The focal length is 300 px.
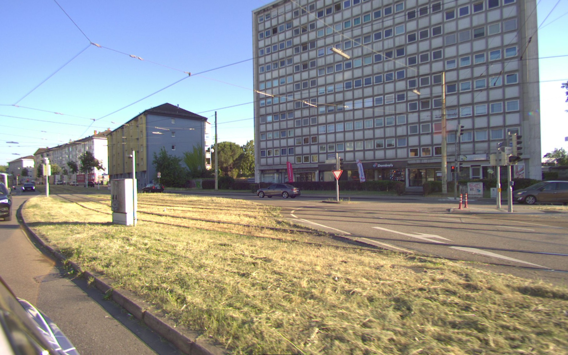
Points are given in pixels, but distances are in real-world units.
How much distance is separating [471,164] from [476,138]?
122 inches

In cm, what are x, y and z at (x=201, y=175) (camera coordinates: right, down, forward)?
(-1746, -12, 6617)

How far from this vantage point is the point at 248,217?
13.4 m

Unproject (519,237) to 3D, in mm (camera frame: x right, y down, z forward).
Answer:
(6463, 1602, 7953)

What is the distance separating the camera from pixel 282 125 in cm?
4973

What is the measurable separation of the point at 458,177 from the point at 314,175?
806 inches

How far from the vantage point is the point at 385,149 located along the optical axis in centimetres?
4018

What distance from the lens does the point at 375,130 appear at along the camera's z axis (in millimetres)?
41017

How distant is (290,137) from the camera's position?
49.3 metres

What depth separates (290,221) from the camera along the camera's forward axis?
11.9 m

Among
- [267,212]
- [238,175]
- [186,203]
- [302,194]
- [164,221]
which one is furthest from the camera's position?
[238,175]

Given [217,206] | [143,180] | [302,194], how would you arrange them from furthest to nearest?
[143,180], [302,194], [217,206]

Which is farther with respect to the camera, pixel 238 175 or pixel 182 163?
pixel 238 175

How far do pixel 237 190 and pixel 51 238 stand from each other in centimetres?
3753

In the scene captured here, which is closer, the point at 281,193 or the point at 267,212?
the point at 267,212

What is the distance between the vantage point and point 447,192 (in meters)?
28.3

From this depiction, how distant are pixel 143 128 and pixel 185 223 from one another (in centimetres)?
5518

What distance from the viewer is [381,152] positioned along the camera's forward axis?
40528 millimetres

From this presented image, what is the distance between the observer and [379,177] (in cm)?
4111

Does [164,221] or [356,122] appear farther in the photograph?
[356,122]

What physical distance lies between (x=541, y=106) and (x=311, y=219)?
1342 inches

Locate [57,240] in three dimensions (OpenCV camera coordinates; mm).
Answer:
(-5735, 1598, 7630)

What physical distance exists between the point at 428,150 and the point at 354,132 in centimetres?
1009
